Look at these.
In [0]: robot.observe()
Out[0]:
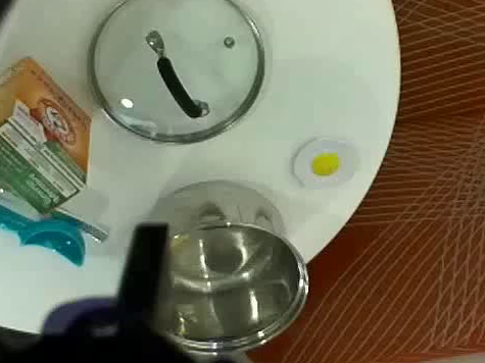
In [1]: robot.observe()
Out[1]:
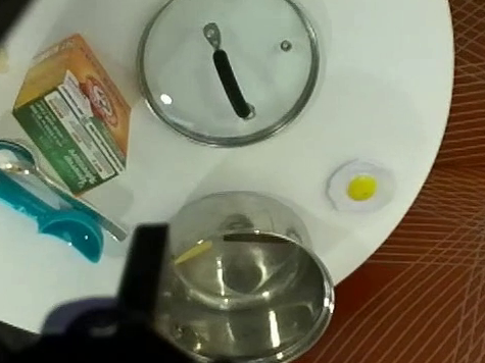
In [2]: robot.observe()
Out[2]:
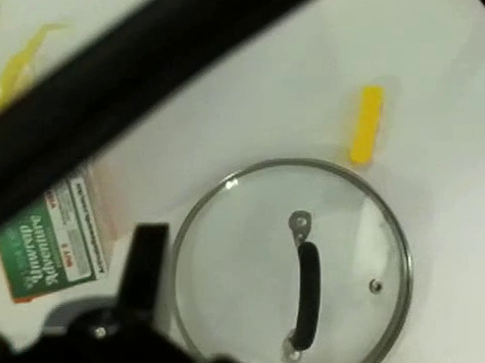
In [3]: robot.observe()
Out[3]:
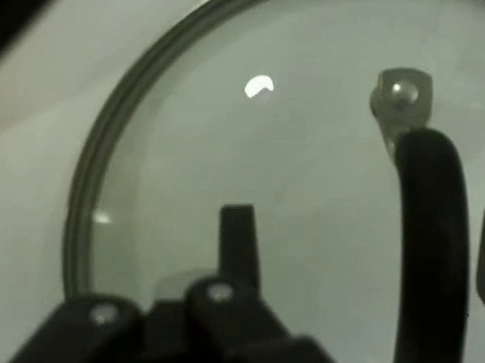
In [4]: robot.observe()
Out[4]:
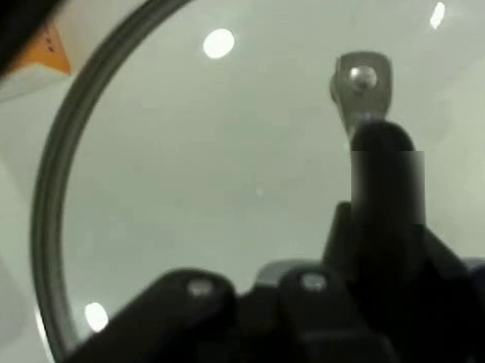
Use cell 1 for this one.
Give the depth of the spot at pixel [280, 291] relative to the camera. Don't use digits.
Seventy-seven centimetres

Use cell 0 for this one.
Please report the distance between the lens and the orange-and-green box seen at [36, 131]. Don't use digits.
Sixty-two centimetres

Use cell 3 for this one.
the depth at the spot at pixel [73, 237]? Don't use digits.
Twenty-one centimetres

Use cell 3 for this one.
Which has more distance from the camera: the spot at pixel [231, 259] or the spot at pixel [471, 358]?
The spot at pixel [471, 358]

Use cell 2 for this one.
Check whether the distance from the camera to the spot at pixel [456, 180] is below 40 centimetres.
No

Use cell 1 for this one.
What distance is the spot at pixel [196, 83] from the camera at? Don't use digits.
Seventy-one centimetres

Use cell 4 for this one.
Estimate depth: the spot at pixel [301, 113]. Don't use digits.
Twenty-one centimetres

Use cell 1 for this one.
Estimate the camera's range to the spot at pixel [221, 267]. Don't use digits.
Eighty centimetres

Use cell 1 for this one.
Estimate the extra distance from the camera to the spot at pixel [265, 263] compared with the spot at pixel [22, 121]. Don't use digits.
Twenty centimetres

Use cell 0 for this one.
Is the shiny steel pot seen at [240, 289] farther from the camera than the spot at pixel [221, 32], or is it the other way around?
The shiny steel pot seen at [240, 289]

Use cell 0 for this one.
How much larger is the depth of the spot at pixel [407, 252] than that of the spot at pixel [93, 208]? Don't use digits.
Fifteen centimetres

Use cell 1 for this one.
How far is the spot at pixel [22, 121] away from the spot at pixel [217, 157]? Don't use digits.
Twenty-two centimetres

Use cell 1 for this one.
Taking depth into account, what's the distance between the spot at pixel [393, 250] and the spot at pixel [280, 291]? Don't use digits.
Twenty-five centimetres

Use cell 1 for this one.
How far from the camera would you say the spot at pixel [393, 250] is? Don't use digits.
Ninety-seven centimetres

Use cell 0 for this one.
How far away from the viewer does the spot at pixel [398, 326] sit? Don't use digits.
Ninety centimetres

